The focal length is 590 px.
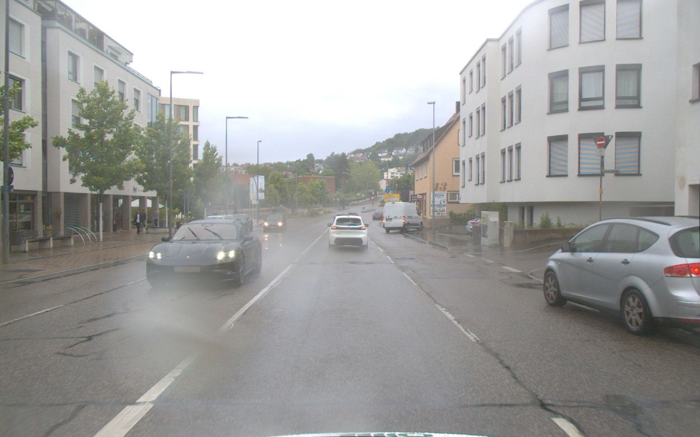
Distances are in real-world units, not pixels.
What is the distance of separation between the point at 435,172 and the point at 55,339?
51724 millimetres

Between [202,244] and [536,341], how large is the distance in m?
7.61

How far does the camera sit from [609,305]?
876cm

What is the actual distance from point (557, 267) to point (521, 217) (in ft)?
74.2

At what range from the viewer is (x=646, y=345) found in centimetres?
715

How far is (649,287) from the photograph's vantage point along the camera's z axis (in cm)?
771

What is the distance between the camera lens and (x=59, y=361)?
6266 mm

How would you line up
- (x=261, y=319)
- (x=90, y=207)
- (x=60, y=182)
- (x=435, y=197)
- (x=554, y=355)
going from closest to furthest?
(x=554, y=355), (x=261, y=319), (x=60, y=182), (x=90, y=207), (x=435, y=197)

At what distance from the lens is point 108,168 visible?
108ft

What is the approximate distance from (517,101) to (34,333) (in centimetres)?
2724

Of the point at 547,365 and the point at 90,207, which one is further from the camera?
the point at 90,207

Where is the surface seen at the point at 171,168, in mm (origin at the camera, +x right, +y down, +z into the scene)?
(-14675, -3549, 46953)

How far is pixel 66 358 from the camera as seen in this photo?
6285mm

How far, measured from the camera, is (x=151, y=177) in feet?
153

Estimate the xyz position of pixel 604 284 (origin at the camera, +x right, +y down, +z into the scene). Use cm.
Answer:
(375, 100, 888)

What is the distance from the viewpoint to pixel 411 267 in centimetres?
1732

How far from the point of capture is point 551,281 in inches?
417

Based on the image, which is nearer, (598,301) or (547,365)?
(547,365)

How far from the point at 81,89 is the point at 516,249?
3265 cm

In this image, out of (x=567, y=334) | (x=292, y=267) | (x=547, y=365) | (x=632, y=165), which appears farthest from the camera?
(x=632, y=165)

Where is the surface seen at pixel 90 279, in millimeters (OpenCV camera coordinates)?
(-6545, 1524, 14557)

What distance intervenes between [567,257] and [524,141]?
2028 centimetres
